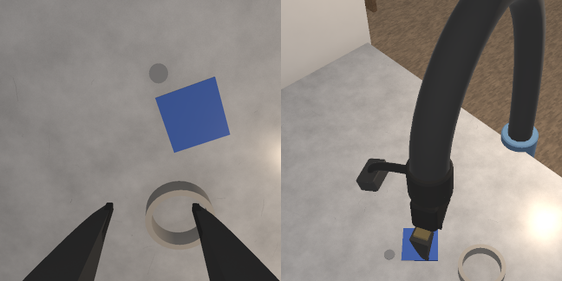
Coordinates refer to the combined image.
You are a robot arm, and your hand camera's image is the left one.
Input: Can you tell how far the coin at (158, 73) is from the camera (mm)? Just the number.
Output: 242
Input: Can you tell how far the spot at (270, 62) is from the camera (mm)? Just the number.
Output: 230
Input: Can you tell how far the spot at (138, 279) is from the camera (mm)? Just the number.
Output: 336
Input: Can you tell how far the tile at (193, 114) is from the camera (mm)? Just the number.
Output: 252
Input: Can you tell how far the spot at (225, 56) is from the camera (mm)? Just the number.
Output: 233
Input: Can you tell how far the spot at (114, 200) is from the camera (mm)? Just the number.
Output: 297
